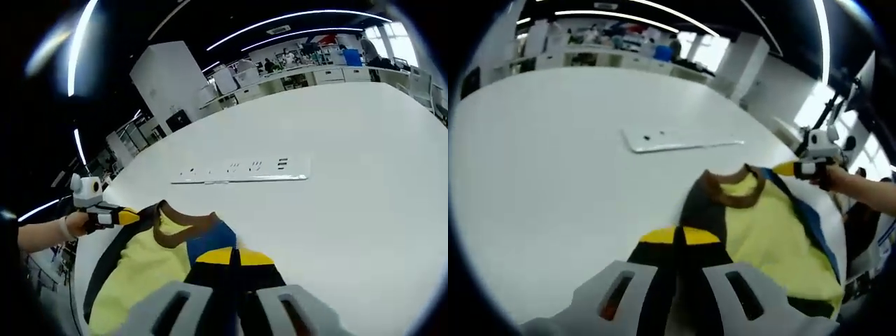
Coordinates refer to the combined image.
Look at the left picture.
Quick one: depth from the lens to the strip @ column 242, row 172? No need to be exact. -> Roughly 24 cm from the viewpoint.
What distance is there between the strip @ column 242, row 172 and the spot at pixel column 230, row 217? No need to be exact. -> About 9 cm apart.
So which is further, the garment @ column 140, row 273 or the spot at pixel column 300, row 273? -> Probably the garment @ column 140, row 273.
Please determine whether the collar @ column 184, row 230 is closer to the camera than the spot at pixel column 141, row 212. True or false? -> True
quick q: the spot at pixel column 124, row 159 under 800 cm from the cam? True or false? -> True
